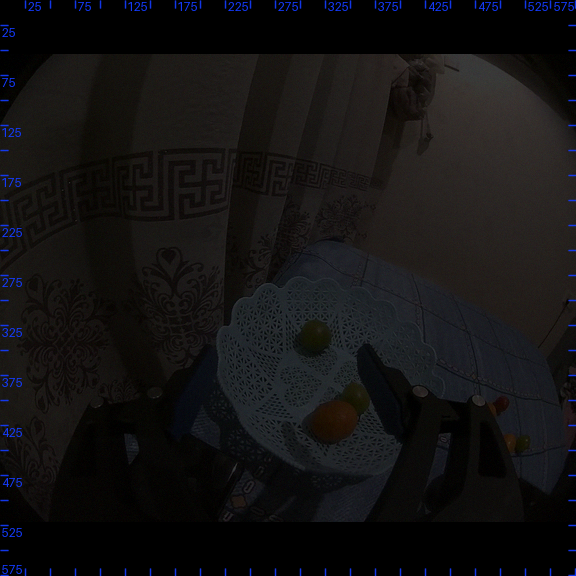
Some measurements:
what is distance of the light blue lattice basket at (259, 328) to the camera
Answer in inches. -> 9.0
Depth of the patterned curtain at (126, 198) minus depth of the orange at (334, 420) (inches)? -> -1.1
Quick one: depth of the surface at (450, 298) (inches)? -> 17.2
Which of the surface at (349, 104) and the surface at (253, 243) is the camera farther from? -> surface at (349, 104)
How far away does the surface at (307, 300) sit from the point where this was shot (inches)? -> 10.4
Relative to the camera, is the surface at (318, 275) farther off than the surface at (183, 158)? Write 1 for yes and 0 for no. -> 1
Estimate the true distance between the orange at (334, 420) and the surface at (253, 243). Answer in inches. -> 8.2
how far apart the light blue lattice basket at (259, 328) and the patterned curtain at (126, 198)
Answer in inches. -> 6.9
